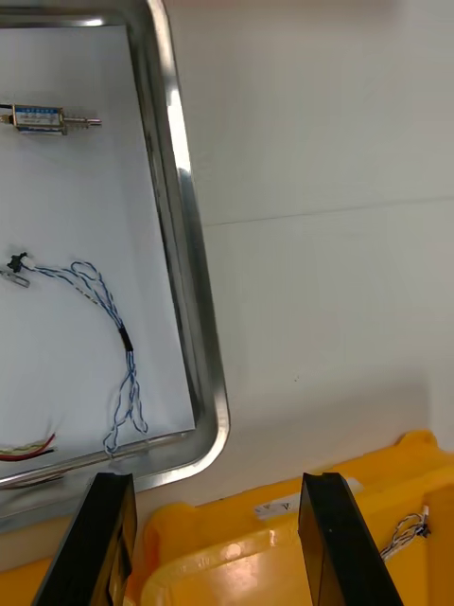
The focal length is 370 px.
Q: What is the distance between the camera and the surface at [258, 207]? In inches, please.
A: 11.7 in.
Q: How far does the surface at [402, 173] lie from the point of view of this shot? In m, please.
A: 0.331 m.
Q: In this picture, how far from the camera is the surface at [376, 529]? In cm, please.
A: 36.7 cm.
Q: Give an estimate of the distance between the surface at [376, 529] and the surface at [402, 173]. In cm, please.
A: 34.3 cm.
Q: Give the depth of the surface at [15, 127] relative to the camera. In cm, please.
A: 24.4 cm.
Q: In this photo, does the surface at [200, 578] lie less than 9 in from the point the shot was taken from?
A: No.
